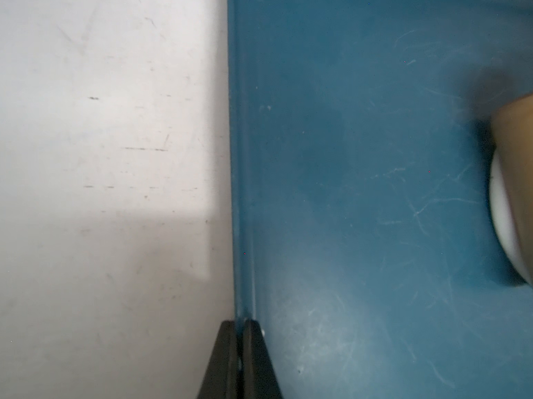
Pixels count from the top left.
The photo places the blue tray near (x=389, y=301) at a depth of 10.3 centimeters.
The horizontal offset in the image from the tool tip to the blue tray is 6.5 centimeters right.
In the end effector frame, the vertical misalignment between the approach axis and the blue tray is 0.3 centimeters up.
